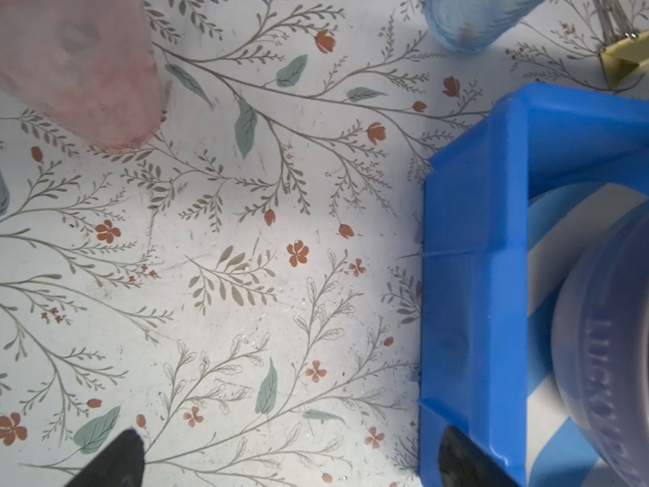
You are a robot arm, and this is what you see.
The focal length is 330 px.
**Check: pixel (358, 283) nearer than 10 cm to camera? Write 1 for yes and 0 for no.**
0

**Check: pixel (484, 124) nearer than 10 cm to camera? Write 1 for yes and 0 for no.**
0

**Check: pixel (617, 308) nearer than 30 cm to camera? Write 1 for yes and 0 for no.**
1

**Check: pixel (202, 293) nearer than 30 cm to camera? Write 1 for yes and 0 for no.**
1

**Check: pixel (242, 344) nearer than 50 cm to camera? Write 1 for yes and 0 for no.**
1

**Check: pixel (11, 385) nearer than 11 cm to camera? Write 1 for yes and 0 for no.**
0

